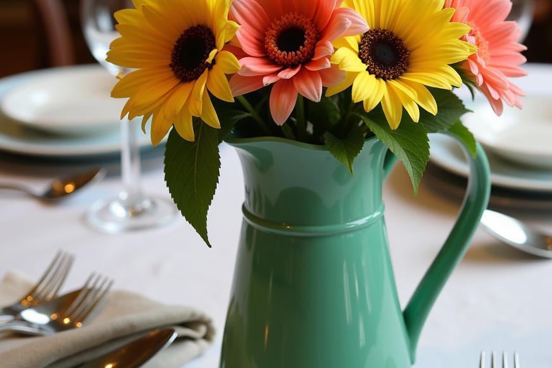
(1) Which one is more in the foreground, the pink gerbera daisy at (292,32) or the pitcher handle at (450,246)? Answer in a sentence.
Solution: Out of the pink gerbera daisy at (292,32) and the pitcher handle at (450,246), closest to the camera is the pink gerbera daisy.
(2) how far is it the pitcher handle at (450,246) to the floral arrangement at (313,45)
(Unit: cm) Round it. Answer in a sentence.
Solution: The actual distance between the pitcher handle at (450,246) and the floral arrangement at (313,45) is close to 19 centimetres.
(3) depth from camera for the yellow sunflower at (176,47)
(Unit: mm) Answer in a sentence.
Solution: Measured from the camera, the yellow sunflower at (176,47) is 737 millimetres away.
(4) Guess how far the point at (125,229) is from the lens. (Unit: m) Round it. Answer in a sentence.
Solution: The z-distance from the camera to the point at (125,229) is 1.16 metres.
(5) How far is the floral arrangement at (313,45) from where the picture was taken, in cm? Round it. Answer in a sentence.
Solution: Relative to the camera, the floral arrangement at (313,45) sits at a depth of 71 centimetres.
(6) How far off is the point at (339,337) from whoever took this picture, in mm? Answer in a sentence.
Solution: The estimated depth of the point at (339,337) from the camera is 787 millimetres.
